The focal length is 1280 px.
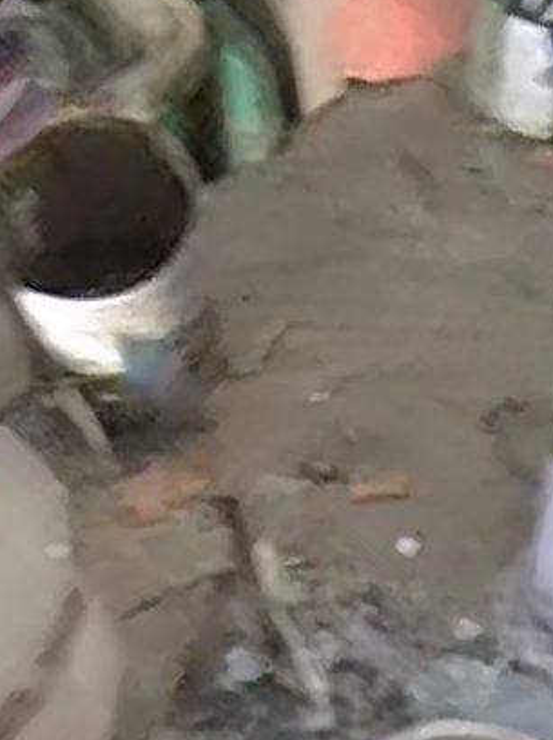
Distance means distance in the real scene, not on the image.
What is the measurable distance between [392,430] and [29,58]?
0.796 m

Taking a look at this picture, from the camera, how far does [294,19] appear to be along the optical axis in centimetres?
111.0

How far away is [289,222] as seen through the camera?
2.477 ft

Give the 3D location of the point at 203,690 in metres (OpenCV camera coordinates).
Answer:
(-0.034, 0.149, 0.607)

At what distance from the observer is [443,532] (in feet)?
2.124

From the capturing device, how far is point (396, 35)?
42.39 inches

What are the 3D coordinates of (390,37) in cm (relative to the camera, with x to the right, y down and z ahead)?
(9.8, -28.6, 108.0)

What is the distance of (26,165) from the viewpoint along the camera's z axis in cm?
61.6

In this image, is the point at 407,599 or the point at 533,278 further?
the point at 533,278

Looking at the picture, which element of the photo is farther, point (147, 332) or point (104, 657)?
point (147, 332)

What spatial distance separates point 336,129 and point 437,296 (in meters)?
0.136

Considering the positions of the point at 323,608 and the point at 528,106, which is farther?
the point at 528,106

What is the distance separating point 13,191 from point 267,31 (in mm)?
611

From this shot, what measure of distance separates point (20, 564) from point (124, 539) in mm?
332

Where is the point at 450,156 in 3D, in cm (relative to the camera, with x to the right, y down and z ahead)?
(10.6, -13.0, 77.2)

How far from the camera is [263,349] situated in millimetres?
718

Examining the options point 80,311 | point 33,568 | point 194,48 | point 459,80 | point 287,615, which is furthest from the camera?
point 194,48

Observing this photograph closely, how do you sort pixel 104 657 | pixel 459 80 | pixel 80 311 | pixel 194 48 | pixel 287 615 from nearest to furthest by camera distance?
1. pixel 104 657
2. pixel 80 311
3. pixel 287 615
4. pixel 459 80
5. pixel 194 48

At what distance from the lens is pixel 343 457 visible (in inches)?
26.58

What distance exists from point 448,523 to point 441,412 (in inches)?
2.59

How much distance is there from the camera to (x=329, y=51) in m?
1.114

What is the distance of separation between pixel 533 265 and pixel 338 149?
0.467 ft

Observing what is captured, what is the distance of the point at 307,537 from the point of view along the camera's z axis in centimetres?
65.3
